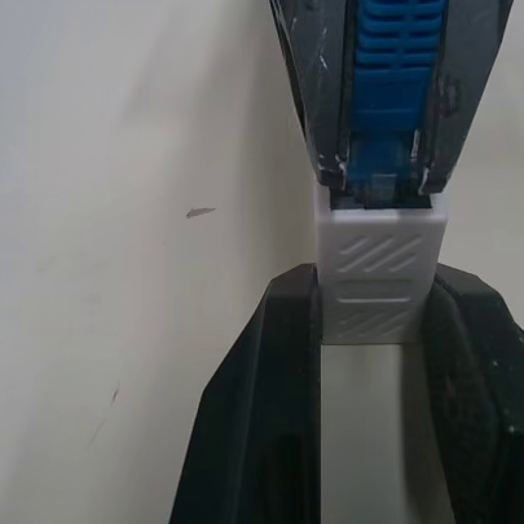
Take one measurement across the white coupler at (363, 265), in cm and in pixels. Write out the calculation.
Real span ≈ 1.8 cm
Opposite edges: (317, 265), (435, 265)
Apparent span = 435 - 317 = 118 px
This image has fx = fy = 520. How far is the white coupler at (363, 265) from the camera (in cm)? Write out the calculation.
Distance = focal length * real span / apparent span = 520 * 1.8 / 118 = 7.9 cm
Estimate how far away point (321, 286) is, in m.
0.084
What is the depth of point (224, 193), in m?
0.147
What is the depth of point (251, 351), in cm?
6.8
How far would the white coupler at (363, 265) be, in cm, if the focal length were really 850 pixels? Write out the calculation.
Distance = focal length * real span / apparent span = 850 * 1.8 / 118 = 13.0 cm
